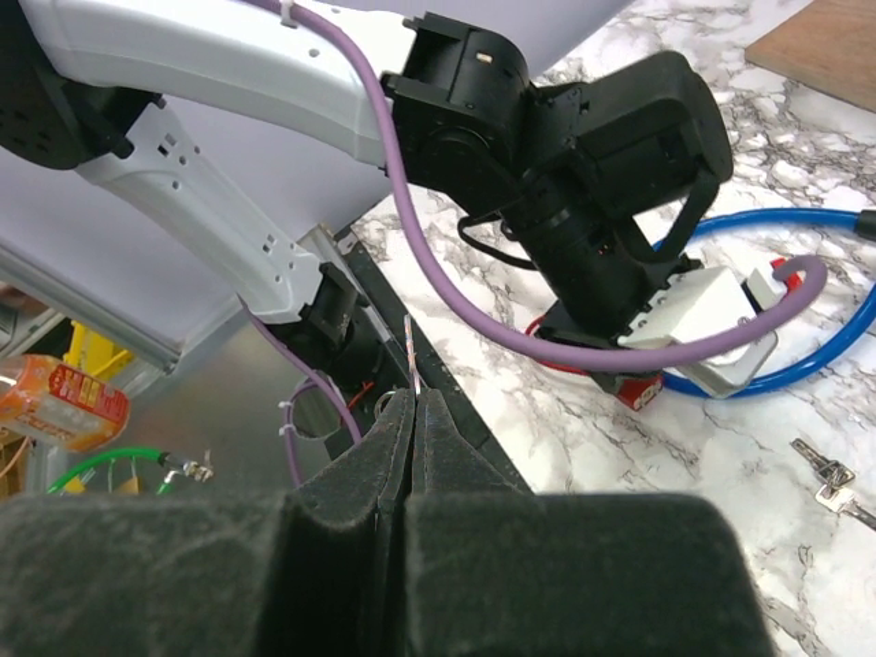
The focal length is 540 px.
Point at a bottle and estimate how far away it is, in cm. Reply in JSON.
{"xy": [52, 404], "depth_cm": 66.6}
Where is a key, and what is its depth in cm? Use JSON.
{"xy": [838, 500], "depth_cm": 35.2}
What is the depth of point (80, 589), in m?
0.031
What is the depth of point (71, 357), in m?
1.692
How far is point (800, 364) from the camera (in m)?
0.392
